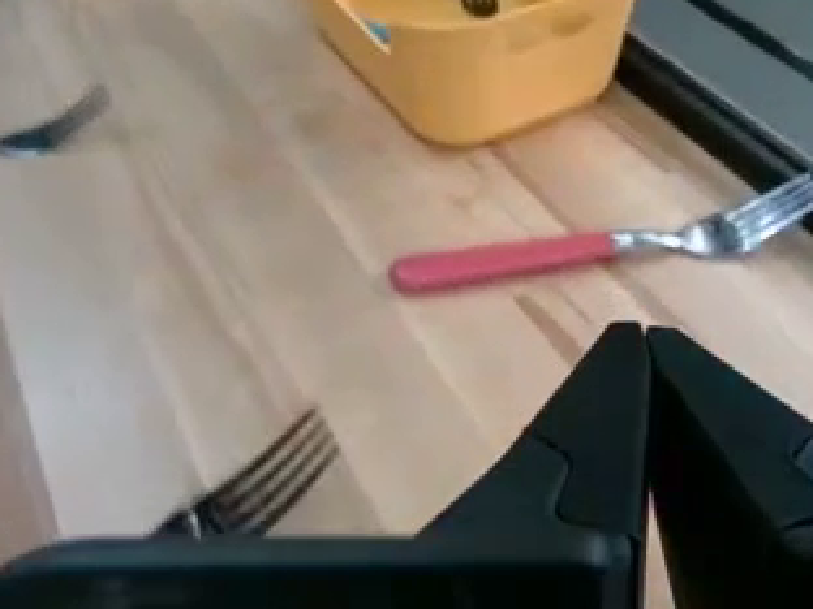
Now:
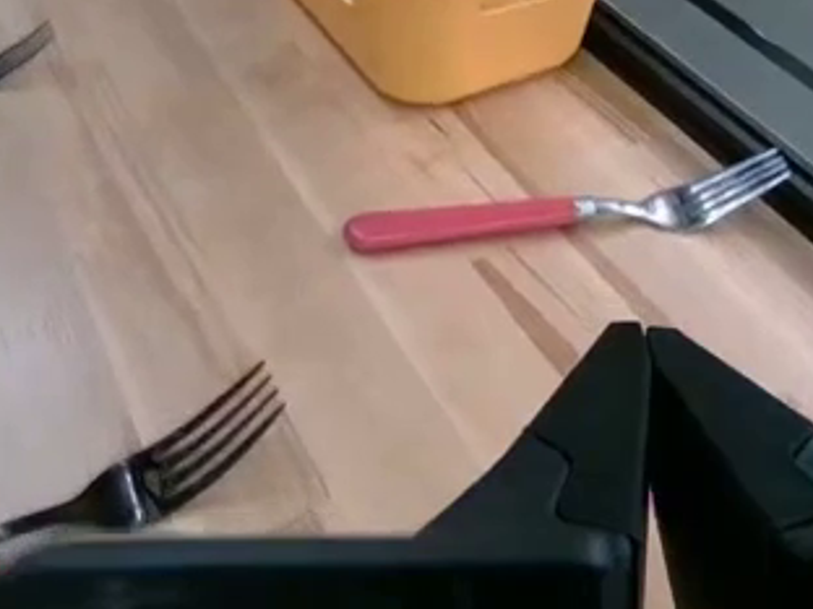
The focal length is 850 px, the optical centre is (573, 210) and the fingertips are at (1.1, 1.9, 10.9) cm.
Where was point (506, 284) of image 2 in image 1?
[549, 320]
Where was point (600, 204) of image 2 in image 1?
[637, 235]
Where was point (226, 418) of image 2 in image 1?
[284, 462]
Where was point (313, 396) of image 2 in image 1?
[366, 438]
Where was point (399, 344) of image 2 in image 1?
[447, 383]
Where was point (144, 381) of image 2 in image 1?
[205, 427]
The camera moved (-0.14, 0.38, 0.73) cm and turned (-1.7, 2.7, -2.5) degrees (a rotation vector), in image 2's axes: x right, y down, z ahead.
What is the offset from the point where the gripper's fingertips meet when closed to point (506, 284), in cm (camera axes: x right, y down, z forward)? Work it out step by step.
Same point in image 1: (549, 320)
Lens distortion: small
With the camera's turn undone = (549, 320) rotated by (1.7, -2.7, 2.5) degrees = (505, 293)
Parallax in y = 293 - 284 = 9 px, too small to triangulate
Depth by eye: about 34.3 cm
Right of the camera = (x - centre x) * depth / focal length = (506 - 573) * 34.3 / 850 = -2.7 cm
Down from the camera = (y - centre y) * depth / focal length = (284 - 210) * 34.3 / 850 = 3.0 cm
From the fingertips = (right, down, depth) - fingertips = (-2.7, 3.0, 34.3) - (1.1, 1.9, 10.9) = (-3.8, 1.1, 23.4) cm
Would closing now pinch that exact spot? no
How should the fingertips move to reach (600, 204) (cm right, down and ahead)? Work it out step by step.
Same point in image 1: (637, 235)
Lens distortion: small
With the camera's turn undone = (637, 235) rotated by (1.7, -2.7, 2.5) degrees = (596, 212)
Parallax in y = 212 - 204 = 8 px, too small to triangulate
Depth by eye: about 37.4 cm
Right of the camera = (x - centre x) * depth / focal length = (600 - 573) * 37.4 / 850 = 1.2 cm
Down from the camera = (y - centre y) * depth / focal length = (204 - 210) * 37.4 / 850 = -0.3 cm
From the fingertips = (right, down, depth) - fingertips = (1.2, -0.3, 37.4) - (1.1, 1.9, 10.9) = (0.1, -2.2, 26.5) cm
Would closing now pinch that exact spot? no
